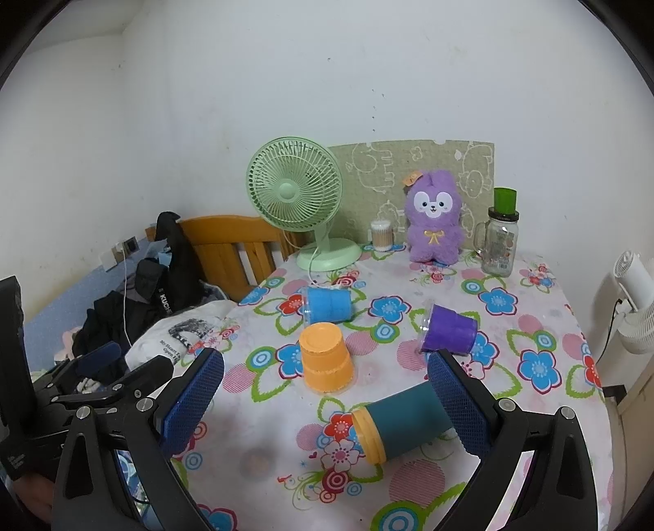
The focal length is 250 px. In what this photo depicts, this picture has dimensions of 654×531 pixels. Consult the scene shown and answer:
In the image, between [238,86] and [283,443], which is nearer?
[283,443]

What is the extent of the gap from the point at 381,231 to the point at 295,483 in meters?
0.581

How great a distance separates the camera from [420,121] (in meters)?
0.488

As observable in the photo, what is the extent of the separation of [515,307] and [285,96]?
2.515ft

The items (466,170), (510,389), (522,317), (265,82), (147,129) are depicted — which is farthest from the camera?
(147,129)

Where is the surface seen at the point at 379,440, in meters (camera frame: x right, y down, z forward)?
(0.050, 0.148, 0.194)

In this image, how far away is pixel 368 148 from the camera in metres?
0.579

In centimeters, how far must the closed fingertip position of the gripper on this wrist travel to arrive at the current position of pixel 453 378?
6.7

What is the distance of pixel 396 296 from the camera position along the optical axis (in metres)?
0.475

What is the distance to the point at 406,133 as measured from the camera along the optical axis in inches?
20.44

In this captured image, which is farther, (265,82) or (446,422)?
(265,82)

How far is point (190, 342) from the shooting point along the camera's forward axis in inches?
22.76

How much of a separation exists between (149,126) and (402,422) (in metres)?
1.361

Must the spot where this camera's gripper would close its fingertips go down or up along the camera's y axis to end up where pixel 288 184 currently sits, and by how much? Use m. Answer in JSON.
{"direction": "up", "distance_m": 0.229}

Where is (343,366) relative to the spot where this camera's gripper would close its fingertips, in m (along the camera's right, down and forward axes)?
(0.021, 0.071, 0.168)

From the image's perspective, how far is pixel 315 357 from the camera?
0.283 m

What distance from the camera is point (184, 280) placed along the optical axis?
0.923 m

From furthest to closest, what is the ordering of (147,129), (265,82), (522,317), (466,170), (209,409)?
1. (147,129)
2. (265,82)
3. (466,170)
4. (522,317)
5. (209,409)

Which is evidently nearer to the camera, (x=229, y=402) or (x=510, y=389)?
(x=510, y=389)

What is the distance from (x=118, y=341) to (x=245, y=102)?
39.57 inches

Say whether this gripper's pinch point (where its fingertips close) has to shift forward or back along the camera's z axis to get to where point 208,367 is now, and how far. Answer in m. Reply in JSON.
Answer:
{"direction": "back", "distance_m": 0.035}

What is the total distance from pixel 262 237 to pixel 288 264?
7.87 inches

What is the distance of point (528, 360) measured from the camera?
0.267 metres

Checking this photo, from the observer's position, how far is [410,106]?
476 mm

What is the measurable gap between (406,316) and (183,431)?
0.401 metres

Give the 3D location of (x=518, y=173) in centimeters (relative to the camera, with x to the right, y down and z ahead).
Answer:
(47.6, -26.1, 44.1)

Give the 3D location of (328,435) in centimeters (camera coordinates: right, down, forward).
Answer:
(0.3, 18.4, 25.6)
